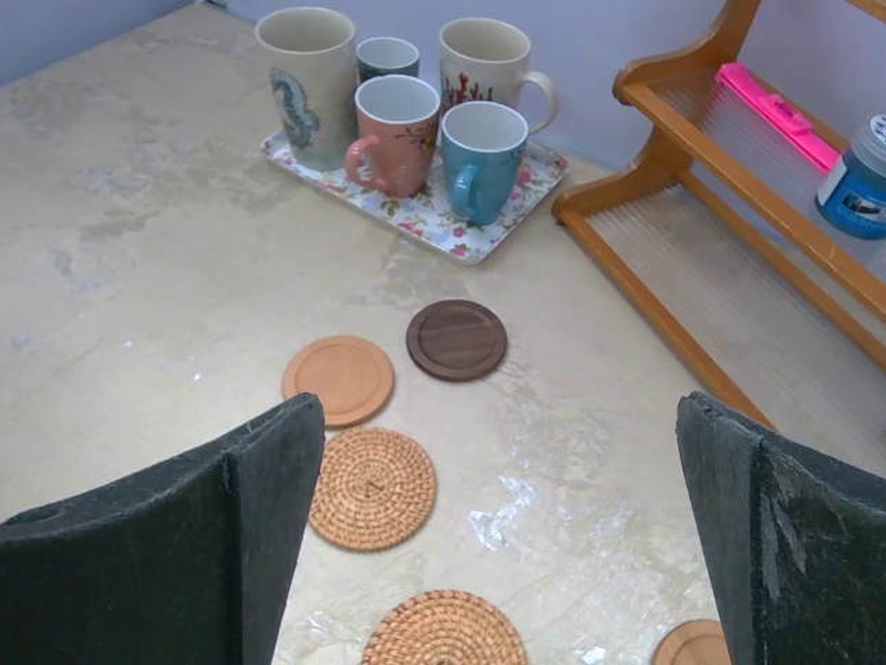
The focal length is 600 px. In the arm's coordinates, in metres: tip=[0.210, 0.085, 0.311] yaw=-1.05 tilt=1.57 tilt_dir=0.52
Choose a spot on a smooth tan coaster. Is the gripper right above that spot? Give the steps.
Smooth tan coaster: pixel (338, 370)
Going straight down, the gripper lands at: (466, 659)
Offset right in the picture ~ -0.117 m
Offset up in the picture ~ 0.217 m
Picture right, in the arm's axes = (cos(yaw), sin(yaw)) = (cos(-1.05), sin(-1.05)) = (0.498, -0.867)
Picture up, in the arm's axes = (-sin(yaw), cos(yaw)) = (0.867, 0.498)
Move = offset right * picture right + offset up * picture up = -0.117 * (0.498, -0.867) + 0.217 * (0.867, 0.498) = (0.130, 0.210) m
New position = tip + move = (0.210, 0.085) + (0.130, 0.210) = (0.340, 0.295) m
Length of the move = sqrt(0.130**2 + 0.210**2) = 0.247 m
Lined up (within 0.02 m)? 0.247 >= 0.02, so no
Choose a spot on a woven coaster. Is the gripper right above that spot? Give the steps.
Woven coaster: pixel (445, 626)
Going straight down, the gripper lands at: (466, 659)
Offset right in the picture ~ -0.015 m
Offset up in the picture ~ 0.019 m
Picture right, in the arm's axes = (cos(yaw), sin(yaw)) = (cos(-1.05), sin(-1.05)) = (0.498, -0.867)
Picture up, in the arm's axes = (-sin(yaw), cos(yaw)) = (0.867, 0.498)
Move = offset right * picture right + offset up * picture up = -0.015 * (0.498, -0.867) + 0.019 * (0.867, 0.498) = (0.009, 0.022) m
New position = tip + move = (0.210, 0.085) + (0.009, 0.022) = (0.219, 0.107) m
Length of the move = sqrt(0.009**2 + 0.022**2) = 0.024 m
Lined up (within 0.02 m)? 0.024 >= 0.02, so no
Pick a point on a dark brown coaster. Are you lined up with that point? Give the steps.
Dark brown coaster: pixel (457, 335)
Going straight down, the gripper lands at: (466, 659)
Offset right in the picture ~ -0.019 m
Offset up in the picture ~ 0.262 m
Picture right, in the arm's axes = (cos(yaw), sin(yaw)) = (cos(-1.05), sin(-1.05)) = (0.498, -0.867)
Picture up, in the arm's axes = (-sin(yaw), cos(yaw)) = (0.867, 0.498)
Move = offset right * picture right + offset up * picture up = -0.019 * (0.498, -0.867) + 0.262 * (0.867, 0.498) = (0.218, 0.147) m
New position = tip + move = (0.210, 0.085) + (0.218, 0.147) = (0.428, 0.232) m
Length of the move = sqrt(0.218**2 + 0.147**2) = 0.263 m
Lined up (within 0.02 m)? 0.263 >= 0.02, so no
